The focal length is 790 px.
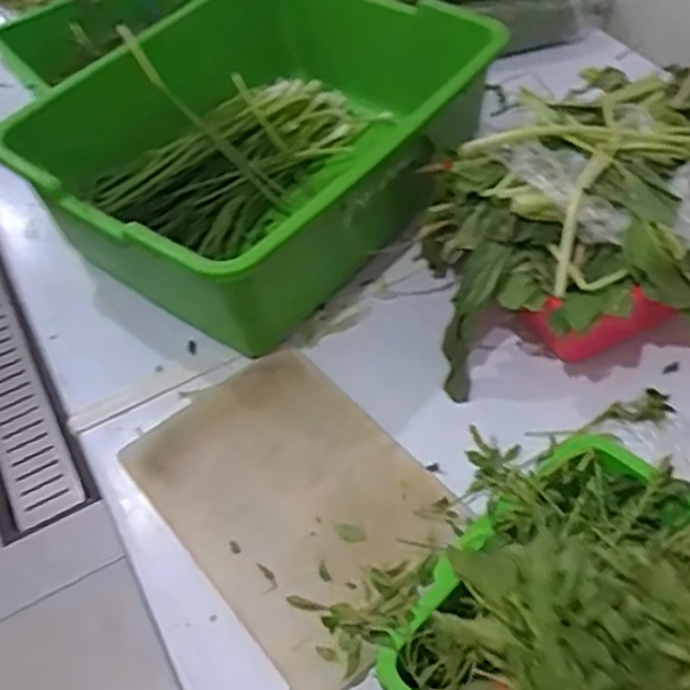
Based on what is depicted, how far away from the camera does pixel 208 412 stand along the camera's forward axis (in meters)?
0.728

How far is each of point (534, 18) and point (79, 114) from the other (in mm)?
589

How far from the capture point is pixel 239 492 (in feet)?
2.185

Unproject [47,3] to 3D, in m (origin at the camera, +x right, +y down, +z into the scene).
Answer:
(-0.463, -0.532, 1.268)

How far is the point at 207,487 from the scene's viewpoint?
67.5cm

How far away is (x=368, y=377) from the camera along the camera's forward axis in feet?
2.694

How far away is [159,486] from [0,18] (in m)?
1.077

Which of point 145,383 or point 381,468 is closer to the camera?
point 381,468

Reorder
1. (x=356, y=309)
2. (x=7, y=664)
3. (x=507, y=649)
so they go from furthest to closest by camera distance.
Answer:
(x=7, y=664) > (x=356, y=309) > (x=507, y=649)

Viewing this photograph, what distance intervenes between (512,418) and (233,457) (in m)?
0.250

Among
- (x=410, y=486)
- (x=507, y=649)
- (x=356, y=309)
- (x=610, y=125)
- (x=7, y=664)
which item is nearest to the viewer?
(x=507, y=649)

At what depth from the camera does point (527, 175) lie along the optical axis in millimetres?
691

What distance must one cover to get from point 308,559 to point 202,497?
110 millimetres

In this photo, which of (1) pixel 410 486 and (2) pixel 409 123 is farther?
(2) pixel 409 123

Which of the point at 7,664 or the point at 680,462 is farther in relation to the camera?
the point at 7,664

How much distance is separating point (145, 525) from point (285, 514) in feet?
0.417

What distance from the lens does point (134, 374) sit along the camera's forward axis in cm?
80.2

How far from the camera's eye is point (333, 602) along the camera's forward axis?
0.598m

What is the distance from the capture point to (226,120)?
934 mm

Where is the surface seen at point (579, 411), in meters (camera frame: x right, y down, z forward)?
(0.212, 0.060, 0.702)

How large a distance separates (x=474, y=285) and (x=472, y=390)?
10.4 centimetres

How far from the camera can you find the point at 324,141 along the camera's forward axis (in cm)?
96.9

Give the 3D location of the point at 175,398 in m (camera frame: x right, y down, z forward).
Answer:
(-0.162, 0.051, 0.764)
